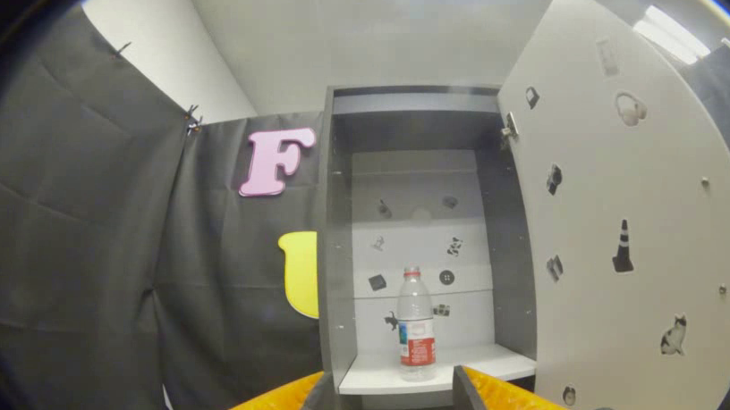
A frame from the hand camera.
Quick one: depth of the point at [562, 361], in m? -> 0.066
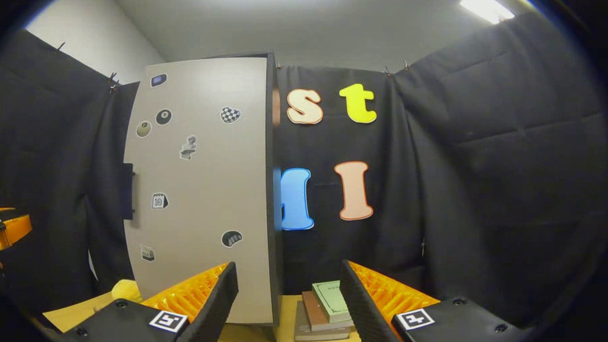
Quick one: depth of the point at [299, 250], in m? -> 0.893
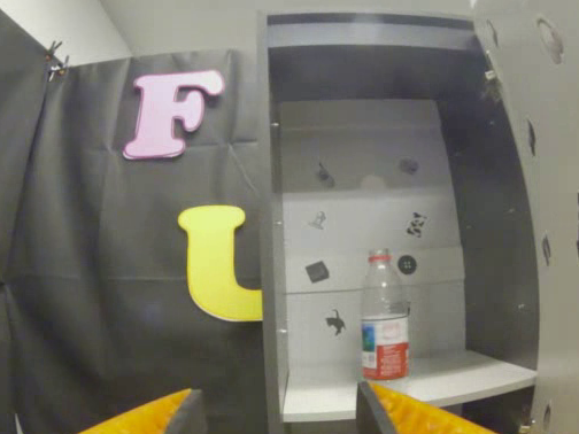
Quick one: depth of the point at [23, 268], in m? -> 0.168
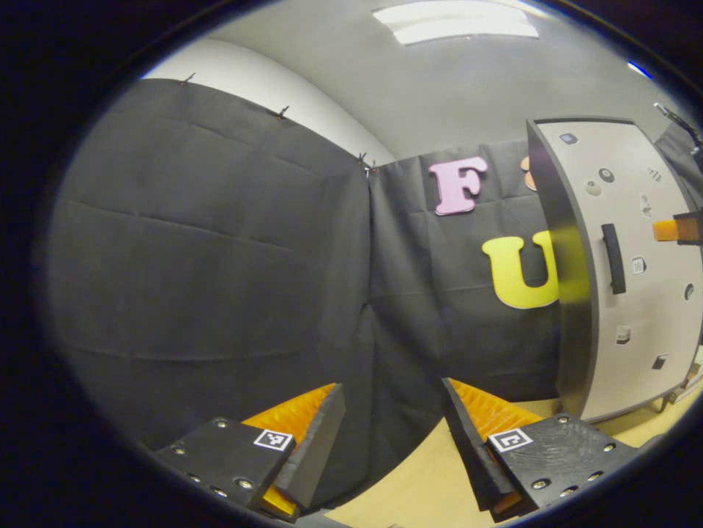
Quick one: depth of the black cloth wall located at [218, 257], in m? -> 0.740
